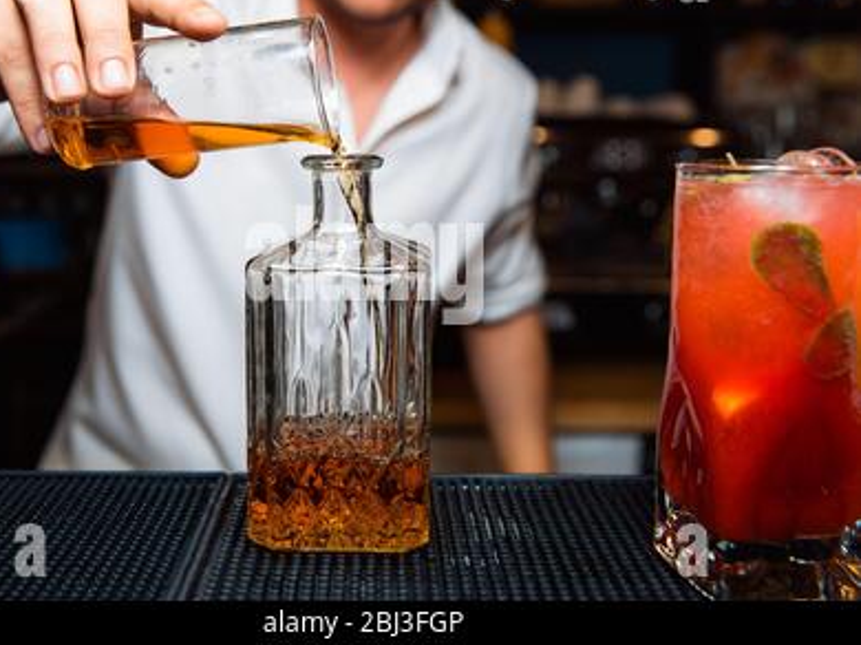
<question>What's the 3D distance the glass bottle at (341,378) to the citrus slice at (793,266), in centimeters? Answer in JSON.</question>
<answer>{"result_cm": 21.2}</answer>
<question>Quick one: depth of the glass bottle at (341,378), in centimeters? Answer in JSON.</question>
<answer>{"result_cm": 88.0}</answer>
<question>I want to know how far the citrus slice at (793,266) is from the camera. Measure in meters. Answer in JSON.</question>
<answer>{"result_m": 0.803}</answer>
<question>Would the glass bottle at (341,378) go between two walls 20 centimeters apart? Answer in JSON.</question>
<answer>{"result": true}</answer>
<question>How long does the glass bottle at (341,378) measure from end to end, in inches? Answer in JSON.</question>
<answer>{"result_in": 7.0}</answer>
